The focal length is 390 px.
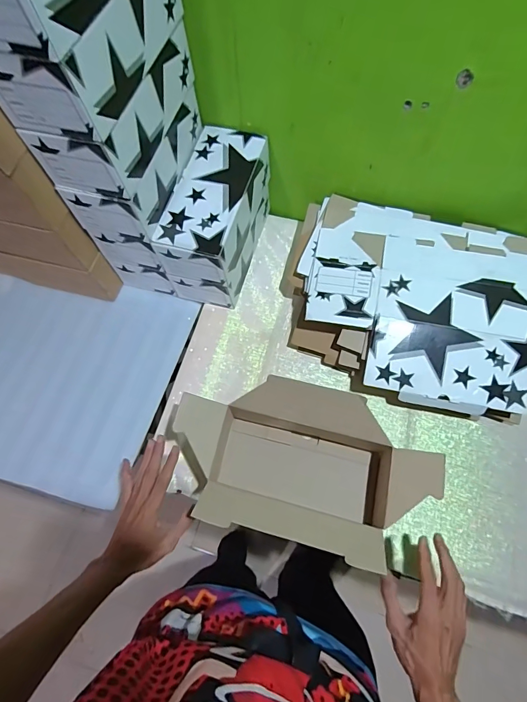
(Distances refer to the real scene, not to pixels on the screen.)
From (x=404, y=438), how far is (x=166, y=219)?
1.838ft

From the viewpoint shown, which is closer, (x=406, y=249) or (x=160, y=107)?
(x=160, y=107)

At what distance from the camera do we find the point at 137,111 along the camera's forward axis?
1.670ft

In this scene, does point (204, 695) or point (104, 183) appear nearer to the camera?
point (204, 695)

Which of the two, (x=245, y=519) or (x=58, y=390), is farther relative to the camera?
(x=58, y=390)

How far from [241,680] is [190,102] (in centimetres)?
77.3

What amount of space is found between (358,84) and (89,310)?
2.111ft

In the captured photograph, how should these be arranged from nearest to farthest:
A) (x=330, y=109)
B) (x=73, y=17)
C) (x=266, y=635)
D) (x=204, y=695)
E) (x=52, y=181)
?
(x=204, y=695) < (x=73, y=17) < (x=266, y=635) < (x=52, y=181) < (x=330, y=109)

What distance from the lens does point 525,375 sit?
24.59 inches

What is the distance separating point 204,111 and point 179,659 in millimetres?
785

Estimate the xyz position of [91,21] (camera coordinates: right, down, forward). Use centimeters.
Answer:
(-17.5, -33.5, 39.3)

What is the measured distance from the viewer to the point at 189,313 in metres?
0.789

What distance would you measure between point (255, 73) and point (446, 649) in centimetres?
84.8

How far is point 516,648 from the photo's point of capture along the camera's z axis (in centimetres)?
124.2

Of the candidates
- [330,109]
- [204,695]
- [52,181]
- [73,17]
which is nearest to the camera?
[204,695]

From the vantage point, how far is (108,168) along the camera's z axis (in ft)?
1.620

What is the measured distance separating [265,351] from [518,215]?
529 millimetres

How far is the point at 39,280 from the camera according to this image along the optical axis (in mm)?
804

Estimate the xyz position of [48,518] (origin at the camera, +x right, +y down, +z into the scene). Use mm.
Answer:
(-809, 628, 1449)

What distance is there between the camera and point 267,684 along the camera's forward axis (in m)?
0.338

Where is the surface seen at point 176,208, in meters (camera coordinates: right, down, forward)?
(-0.147, -0.240, 0.651)

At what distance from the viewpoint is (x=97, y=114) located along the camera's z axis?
435 millimetres

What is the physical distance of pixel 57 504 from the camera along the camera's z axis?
143.8 cm
